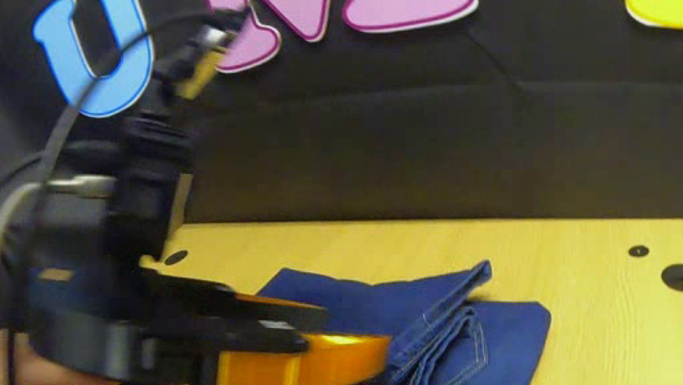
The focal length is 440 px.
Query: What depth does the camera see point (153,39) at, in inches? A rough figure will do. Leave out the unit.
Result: 22
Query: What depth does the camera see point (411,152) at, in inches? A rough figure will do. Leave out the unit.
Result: 20
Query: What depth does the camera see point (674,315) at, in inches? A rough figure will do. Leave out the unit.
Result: 11
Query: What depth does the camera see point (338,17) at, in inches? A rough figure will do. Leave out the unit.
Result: 18
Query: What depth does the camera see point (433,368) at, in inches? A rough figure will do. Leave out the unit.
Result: 12
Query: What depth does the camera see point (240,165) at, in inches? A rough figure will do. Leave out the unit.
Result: 25
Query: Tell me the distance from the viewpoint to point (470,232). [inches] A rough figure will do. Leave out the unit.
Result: 21
